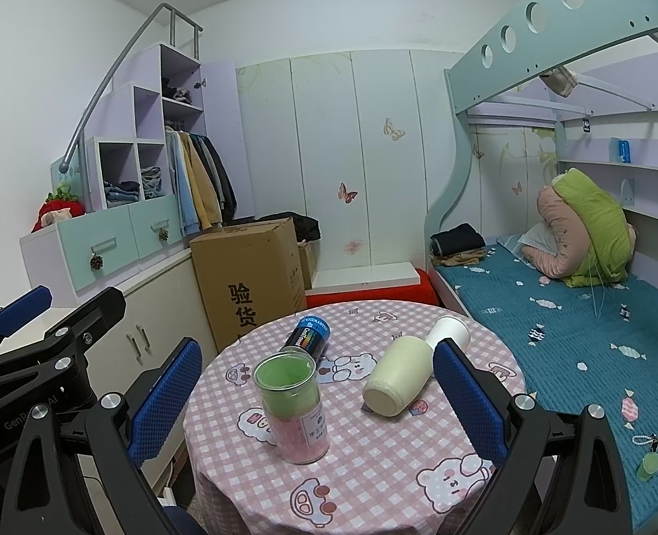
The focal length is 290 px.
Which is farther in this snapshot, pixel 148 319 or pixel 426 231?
pixel 426 231

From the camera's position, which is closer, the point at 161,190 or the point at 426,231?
the point at 161,190

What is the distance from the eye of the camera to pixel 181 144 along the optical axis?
1291 mm

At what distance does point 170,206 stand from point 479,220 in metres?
1.885

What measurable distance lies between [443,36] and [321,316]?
204.8cm

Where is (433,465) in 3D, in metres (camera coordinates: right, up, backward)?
(0.124, -0.232, -0.272)

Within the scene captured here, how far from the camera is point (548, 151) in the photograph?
1.588m

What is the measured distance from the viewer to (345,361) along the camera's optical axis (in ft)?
1.670

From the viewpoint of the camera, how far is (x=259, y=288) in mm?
1287

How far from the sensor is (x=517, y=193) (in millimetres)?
1717

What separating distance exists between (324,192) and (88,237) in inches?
55.18

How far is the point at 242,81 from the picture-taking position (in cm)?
163.0

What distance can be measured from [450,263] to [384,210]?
1.801ft

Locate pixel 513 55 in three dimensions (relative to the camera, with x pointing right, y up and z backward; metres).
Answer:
(0.744, 0.823, -0.755)

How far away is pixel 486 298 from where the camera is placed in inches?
47.45

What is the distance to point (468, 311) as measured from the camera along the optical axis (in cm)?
118.3

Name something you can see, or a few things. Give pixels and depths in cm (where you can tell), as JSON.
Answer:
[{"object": "teal mattress", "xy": [577, 330]}, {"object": "round pink-checked table", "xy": [364, 468], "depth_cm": 28.7}, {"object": "blue can", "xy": [308, 337], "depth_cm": 48.8}, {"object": "cream cup", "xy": [399, 373], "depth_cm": 35.9}]

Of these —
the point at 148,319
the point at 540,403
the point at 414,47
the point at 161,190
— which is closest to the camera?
the point at 540,403
